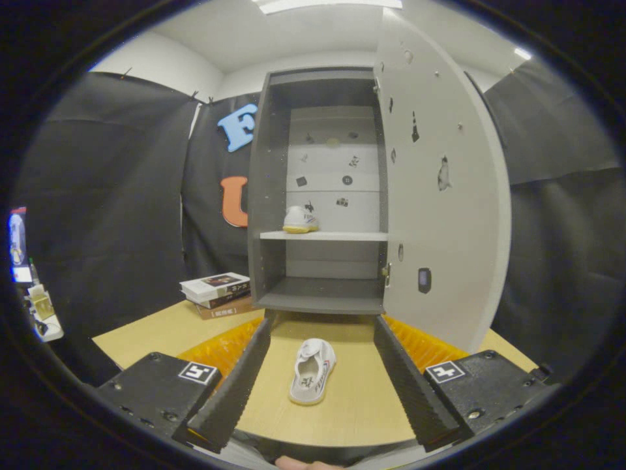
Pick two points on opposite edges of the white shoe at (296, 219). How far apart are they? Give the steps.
Real size ≈ 9.1 cm
Endpoints: (284, 219), (317, 219)
Apparent size = 317 - 284 = 33 px
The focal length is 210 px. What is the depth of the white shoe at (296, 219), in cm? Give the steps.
Distance = focal length * real size / apparent size = 210 * 9.1 / 33 = 57.9 cm
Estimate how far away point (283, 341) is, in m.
0.51
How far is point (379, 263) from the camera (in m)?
0.72
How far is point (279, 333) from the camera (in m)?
0.55
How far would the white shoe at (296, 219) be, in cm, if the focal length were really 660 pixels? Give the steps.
Distance = focal length * real size / apparent size = 660 * 9.1 / 33 = 182.0 cm
